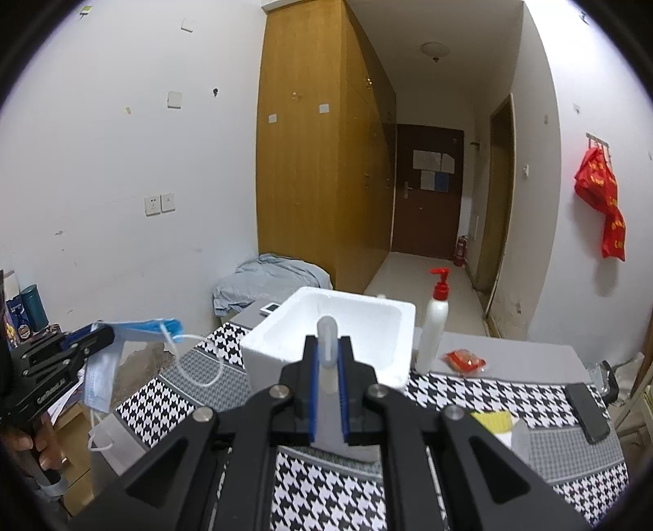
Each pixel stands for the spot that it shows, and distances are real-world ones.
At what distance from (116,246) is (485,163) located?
3.37 metres

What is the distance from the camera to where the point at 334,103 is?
3.937ft

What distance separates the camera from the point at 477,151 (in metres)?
2.63

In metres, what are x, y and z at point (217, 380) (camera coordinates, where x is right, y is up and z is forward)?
(-0.199, -0.187, 0.397)

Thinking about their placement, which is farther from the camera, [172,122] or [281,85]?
[281,85]

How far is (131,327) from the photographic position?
0.554 feet

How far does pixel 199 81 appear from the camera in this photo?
88.5cm

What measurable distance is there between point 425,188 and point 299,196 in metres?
2.65

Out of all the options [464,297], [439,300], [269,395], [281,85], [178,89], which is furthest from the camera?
[464,297]

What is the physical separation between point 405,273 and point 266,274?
6.734 ft

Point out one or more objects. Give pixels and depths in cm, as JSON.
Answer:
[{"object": "counter", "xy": [326, 489], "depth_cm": 22.4}]

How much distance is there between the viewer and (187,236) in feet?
3.72

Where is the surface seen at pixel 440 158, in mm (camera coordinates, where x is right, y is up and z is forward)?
(1676, 1772, 3130)

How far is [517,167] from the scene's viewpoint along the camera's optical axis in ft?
4.50

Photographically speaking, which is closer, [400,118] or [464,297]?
[464,297]

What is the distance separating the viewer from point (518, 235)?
140.2 cm

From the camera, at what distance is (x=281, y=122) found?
53.15 inches

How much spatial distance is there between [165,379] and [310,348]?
0.43 metres
